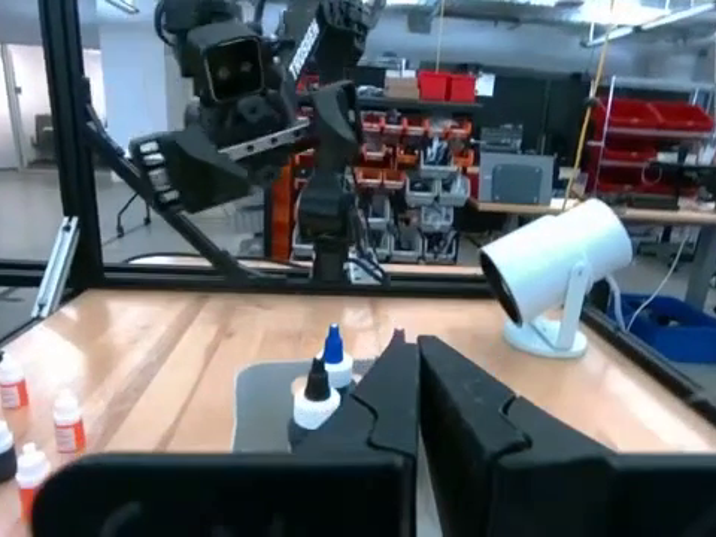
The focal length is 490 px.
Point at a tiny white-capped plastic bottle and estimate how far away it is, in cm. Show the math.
Pixel: (11, 375)
Endpoints: (6, 354), (16, 408)
Apparent size = sqrt((16 - 6)**2 + (408 - 354)**2) = 55 px
Physical size ~ 4.8 cm
Distance = focal length * physical size / apparent size = 490 * 4.8 / 55 = 42.8 cm
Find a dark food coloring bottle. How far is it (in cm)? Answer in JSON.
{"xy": [318, 400], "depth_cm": 28.0}
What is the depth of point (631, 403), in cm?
48.6
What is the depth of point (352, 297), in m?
0.733
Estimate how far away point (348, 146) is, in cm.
36.1
